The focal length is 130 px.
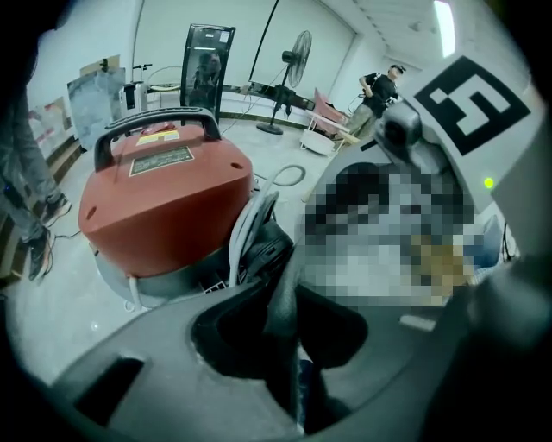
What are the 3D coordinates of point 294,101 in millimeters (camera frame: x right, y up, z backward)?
(363, 2283, -2051)

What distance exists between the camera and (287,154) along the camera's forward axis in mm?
1288

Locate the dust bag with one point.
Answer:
[280, 288]

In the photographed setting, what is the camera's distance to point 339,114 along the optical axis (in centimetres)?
171.9

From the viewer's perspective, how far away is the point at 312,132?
5.179 feet

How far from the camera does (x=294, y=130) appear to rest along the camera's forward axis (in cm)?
209.5

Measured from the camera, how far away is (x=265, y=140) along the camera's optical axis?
1385 millimetres

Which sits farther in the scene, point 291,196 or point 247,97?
point 247,97

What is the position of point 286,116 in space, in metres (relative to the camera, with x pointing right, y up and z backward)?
(0.199, 1.872, -2.073)

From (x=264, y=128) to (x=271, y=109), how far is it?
0.665 meters

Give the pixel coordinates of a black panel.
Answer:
(207, 60)

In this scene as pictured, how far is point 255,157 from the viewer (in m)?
1.056

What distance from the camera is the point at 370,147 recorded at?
9.7 centimetres

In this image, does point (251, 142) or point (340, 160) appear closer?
point (340, 160)

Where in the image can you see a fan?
(293,60)

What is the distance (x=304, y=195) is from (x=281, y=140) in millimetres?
1107

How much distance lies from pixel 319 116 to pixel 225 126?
114.5cm

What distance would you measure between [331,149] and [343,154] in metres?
1.784

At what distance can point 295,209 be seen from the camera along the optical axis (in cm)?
79.2

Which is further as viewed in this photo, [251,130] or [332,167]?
[251,130]
